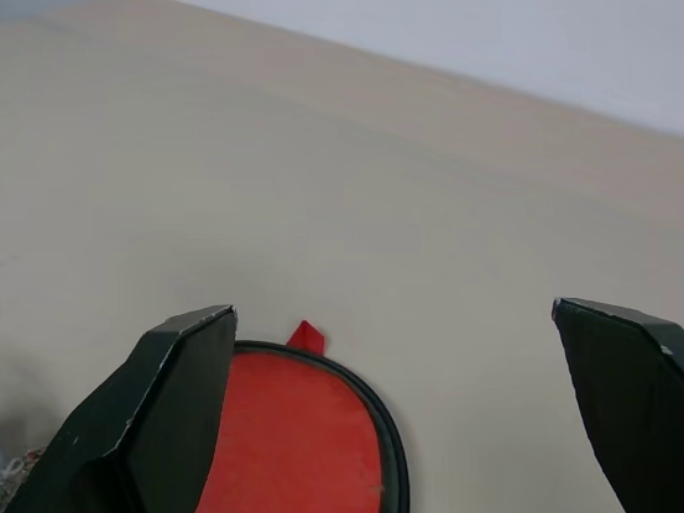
> How far into the scene is the surface at (1, 387), counting from the camera? Roughly is fine. Don't use digits.
twenty-eight centimetres
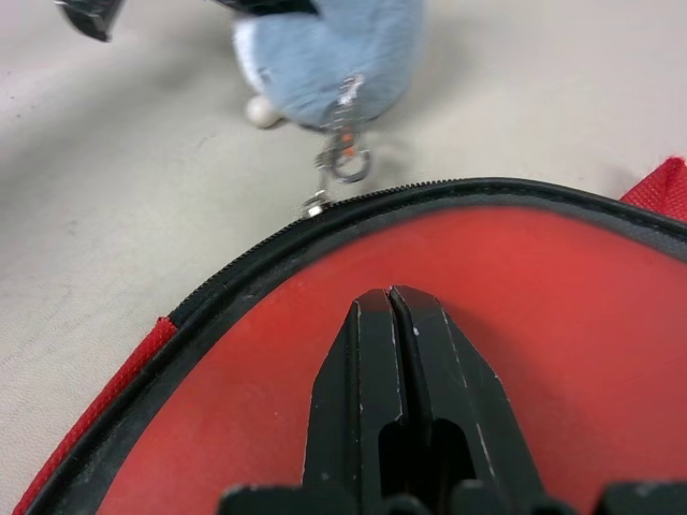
> How far into the scene is the surface at (385, 30), counting from the camera? Roughly is fine. Don't use digits.
fifteen centimetres
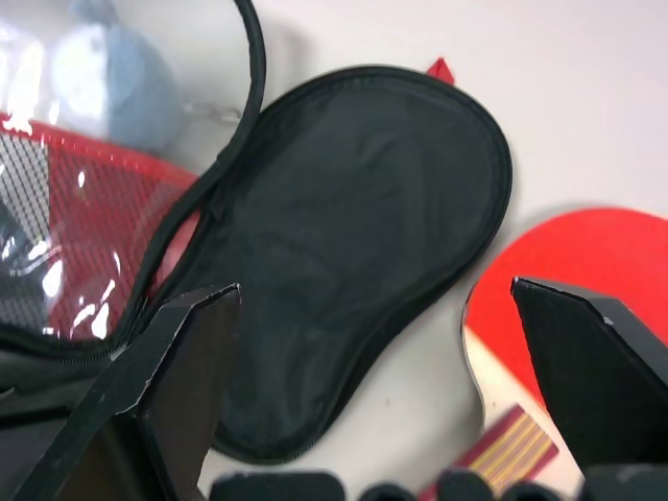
> How far into the scene is the surface at (461, 326), counting from the camera? Roughly is fine. Don't use digits.
twenty-three centimetres
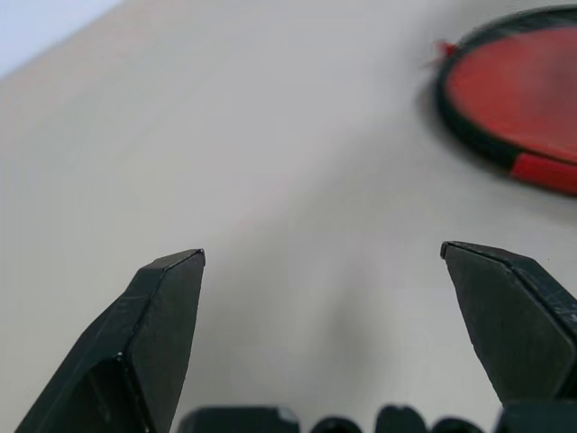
> How far into the scene is the surface at (517, 145), counting from the camera? Roughly is fine. Don't use digits.
twenty centimetres
